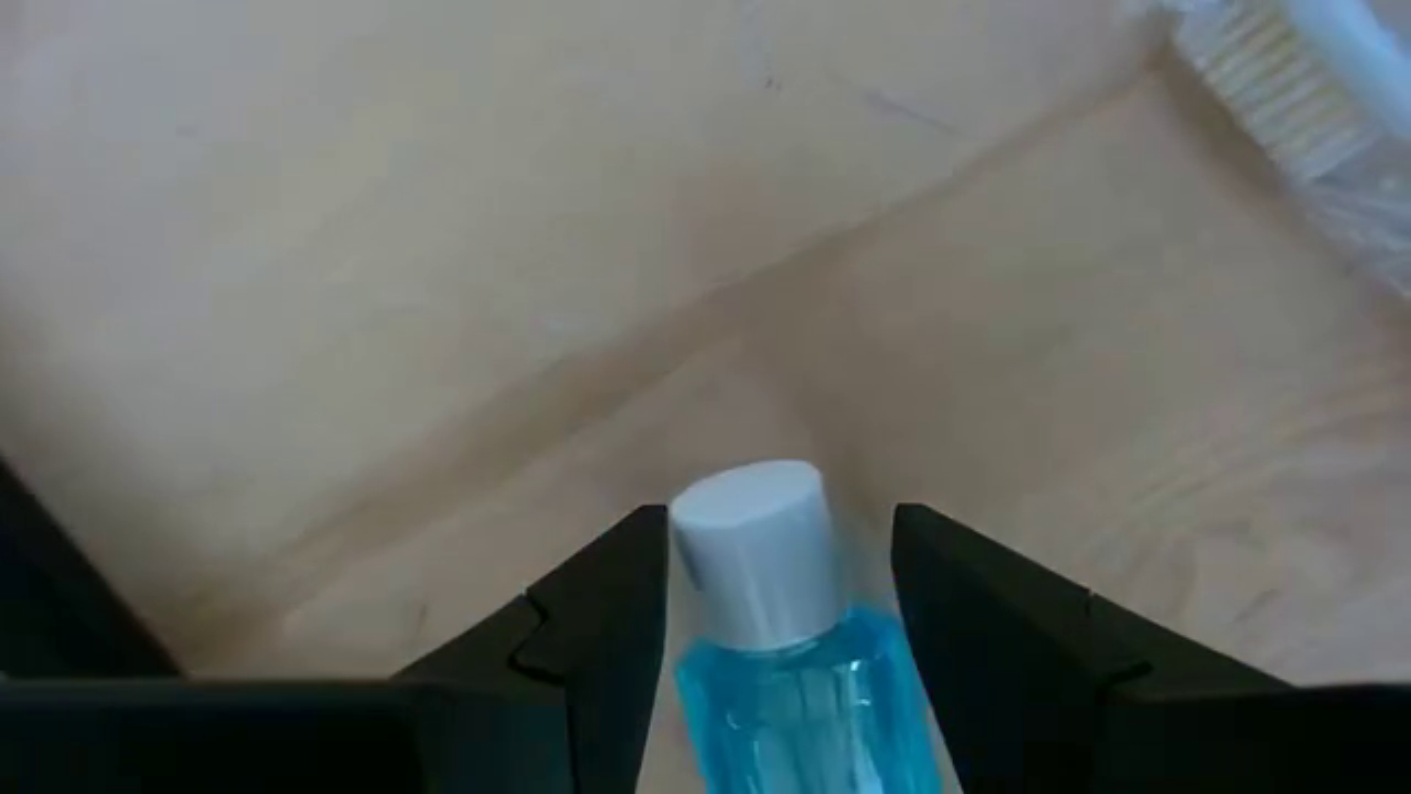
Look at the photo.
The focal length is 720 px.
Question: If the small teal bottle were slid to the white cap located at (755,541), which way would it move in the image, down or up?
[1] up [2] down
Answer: 1

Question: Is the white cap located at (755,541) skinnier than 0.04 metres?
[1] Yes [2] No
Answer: 1

